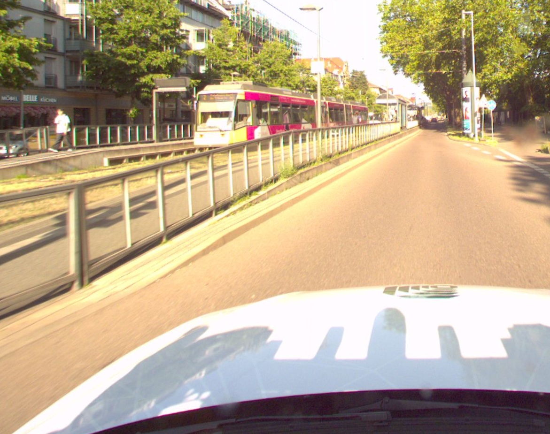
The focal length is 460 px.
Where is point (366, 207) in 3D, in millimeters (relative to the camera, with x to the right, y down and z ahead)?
(1692, -127, 8490)

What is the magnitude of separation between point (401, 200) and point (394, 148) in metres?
16.5

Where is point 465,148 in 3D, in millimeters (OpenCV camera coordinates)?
(10599, -3465, 23989)

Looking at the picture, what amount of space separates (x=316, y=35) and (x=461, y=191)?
6302mm

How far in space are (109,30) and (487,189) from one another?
34.4 m

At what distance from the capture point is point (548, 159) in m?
15.7

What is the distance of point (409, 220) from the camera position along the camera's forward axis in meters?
7.18

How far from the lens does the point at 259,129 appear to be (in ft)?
77.7

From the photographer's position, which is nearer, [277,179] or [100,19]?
[277,179]

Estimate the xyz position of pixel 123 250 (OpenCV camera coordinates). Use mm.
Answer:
(-1657, 329, 6406)

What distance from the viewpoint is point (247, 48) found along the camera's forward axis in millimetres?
66470

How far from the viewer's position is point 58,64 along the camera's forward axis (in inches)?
1549

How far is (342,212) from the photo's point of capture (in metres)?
8.17

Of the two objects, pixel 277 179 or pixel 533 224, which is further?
pixel 277 179

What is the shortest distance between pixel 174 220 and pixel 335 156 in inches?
292

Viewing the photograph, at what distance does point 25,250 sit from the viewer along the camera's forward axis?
6.86 metres

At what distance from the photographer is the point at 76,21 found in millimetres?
38613

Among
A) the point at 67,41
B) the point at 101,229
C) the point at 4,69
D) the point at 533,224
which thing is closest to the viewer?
the point at 533,224

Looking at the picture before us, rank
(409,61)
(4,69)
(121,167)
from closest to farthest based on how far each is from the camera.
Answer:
(121,167)
(4,69)
(409,61)

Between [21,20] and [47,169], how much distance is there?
21.4 metres

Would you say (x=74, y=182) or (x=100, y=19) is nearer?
(x=74, y=182)

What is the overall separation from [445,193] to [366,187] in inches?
85.0

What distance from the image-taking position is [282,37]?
7787 cm
